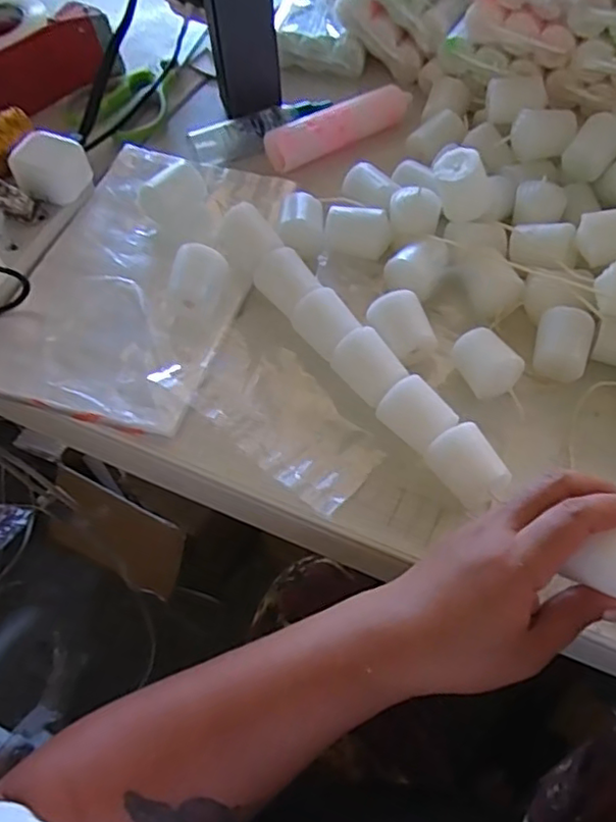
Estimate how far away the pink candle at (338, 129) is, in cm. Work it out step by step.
Edges: (267, 157), (411, 94)
True size ≈ 14.2 cm
Size in pixels = √((411 - 267)² + (157 - 94)²) = 157 px
Focal length ≈ 620 px
Depth = focal length × true size / size in pixels = 620 × 14.2 / 157 = 56.1 cm
